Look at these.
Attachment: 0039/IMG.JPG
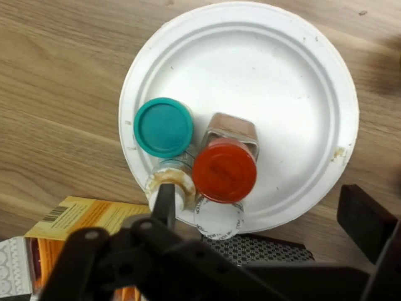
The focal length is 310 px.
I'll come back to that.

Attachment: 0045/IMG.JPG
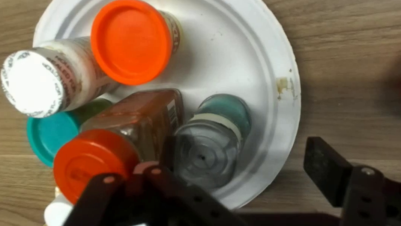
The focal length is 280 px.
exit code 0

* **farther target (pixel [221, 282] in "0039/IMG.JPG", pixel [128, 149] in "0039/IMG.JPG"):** pixel [128, 149] in "0039/IMG.JPG"
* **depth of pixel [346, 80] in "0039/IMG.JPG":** 260 mm
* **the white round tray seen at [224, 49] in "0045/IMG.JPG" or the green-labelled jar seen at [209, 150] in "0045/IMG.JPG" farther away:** the white round tray
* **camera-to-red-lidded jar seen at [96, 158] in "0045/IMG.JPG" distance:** 131 mm
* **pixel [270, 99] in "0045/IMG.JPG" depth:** 202 mm
